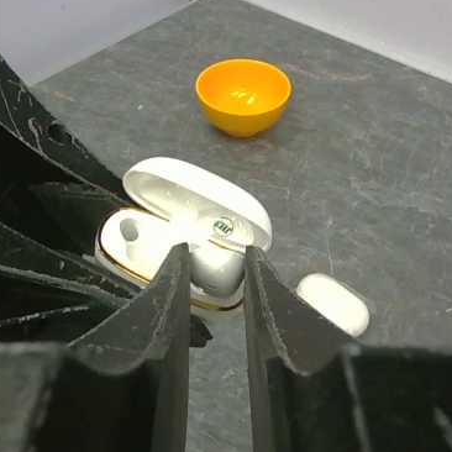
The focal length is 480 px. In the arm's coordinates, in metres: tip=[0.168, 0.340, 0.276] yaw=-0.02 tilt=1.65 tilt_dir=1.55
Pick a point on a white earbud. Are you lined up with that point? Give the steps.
White earbud: at (216, 267)
Going straight down, the gripper lands: below the picture
Gap right in the picture ≈ -0.001 m
Gap up in the picture ≈ -0.001 m
Picture right, in the arm's axes = (cos(yaw), sin(yaw)) = (cos(-0.02), sin(-0.02)) = (1.000, -0.020)
Picture up, in the arm's axes = (-sin(yaw), cos(yaw)) = (0.020, 1.000)
Move = gap right · picture right + gap up · picture up = -0.001 · (1.000, -0.020) + (-0.001) · (0.020, 1.000) = (-0.001, -0.001) m
Goal = tip + move = (0.168, 0.340) + (-0.001, -0.001) = (0.167, 0.339) m
Length of the move = √((-0.001)² + (-0.001)²) = 0.001 m
Lined up (within 0.02 m)? 0.001 < 0.02, so yes
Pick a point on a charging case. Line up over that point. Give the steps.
Charging case: at (192, 208)
Going straight down, the gripper lands: below the picture
Gap right in the picture ≈ -0.009 m
Gap up in the picture ≈ 0.019 m
Picture right, in the arm's axes = (cos(yaw), sin(yaw)) = (cos(-0.02), sin(-0.02)) = (1.000, -0.020)
Picture up, in the arm's axes = (-sin(yaw), cos(yaw)) = (0.020, 1.000)
Move = gap right · picture right + gap up · picture up = -0.009 · (1.000, -0.020) + 0.019 · (0.020, 1.000) = (-0.009, 0.019) m
Goal = tip + move = (0.168, 0.340) + (-0.009, 0.019) = (0.159, 0.359) m
Length of the move = √((-0.009)² + 0.019²) = 0.021 m
Lined up before the move (within 0.02 m)? 0.021 ≥ 0.02, so no
